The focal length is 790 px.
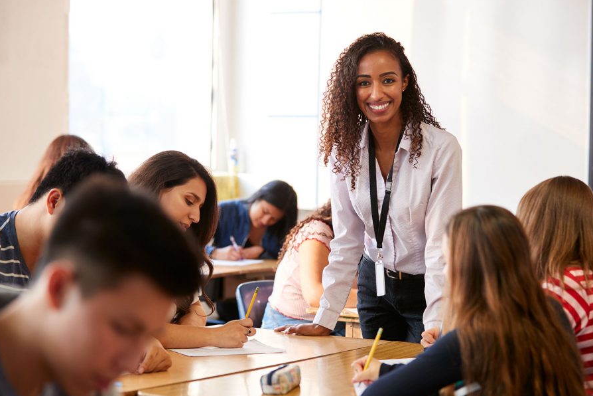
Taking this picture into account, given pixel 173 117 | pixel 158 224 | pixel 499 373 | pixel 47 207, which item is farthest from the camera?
pixel 173 117

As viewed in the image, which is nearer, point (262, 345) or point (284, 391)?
point (284, 391)

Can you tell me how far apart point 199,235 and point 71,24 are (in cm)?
323

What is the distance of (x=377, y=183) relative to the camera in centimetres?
282

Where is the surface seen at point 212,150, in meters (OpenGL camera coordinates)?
(-0.73, 0.41, -6.86)

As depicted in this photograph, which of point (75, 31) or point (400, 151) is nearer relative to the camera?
point (400, 151)

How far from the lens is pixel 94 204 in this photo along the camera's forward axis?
38.3 inches

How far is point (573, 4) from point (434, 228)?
3.63m

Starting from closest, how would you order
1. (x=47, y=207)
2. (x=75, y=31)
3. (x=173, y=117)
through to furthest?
(x=47, y=207), (x=75, y=31), (x=173, y=117)

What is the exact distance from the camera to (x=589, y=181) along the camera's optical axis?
5.54 m

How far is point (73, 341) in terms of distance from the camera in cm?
95

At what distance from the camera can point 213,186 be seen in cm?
271

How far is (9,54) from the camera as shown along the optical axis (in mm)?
4602

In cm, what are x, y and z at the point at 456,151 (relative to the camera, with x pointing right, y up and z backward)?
(55, 16, -271)

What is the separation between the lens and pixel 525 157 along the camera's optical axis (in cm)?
579

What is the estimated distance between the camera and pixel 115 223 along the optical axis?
962mm

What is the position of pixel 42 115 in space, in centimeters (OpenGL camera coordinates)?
(-155, 50, -485)

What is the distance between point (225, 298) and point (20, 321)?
426 centimetres

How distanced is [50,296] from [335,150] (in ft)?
6.62

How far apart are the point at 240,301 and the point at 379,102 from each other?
1364 millimetres

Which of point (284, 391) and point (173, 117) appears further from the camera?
point (173, 117)

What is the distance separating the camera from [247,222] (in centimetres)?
553

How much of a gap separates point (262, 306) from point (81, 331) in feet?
9.89
